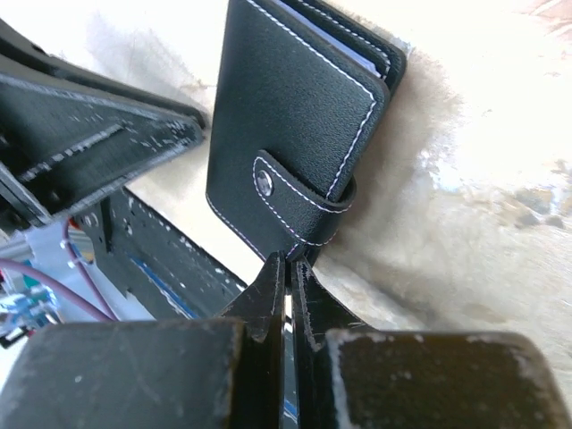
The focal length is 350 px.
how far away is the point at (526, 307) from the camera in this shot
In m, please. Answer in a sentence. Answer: Along the camera's viewing axis, the point at (526, 307) is 0.110 metres out.
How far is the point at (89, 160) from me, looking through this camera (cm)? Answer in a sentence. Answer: In camera coordinates, the point at (89, 160) has a depth of 16.0 centimetres.
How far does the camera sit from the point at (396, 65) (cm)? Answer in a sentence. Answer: The point at (396, 65) appears at a camera distance of 10.2 centimetres.
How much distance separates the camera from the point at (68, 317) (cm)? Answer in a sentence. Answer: From the lens, the point at (68, 317) is about 58.3 centimetres away.
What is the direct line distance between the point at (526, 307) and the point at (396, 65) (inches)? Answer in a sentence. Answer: A string stretched from the point at (526, 307) to the point at (396, 65) would measure 3.4 inches.
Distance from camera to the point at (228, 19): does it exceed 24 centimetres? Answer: nope
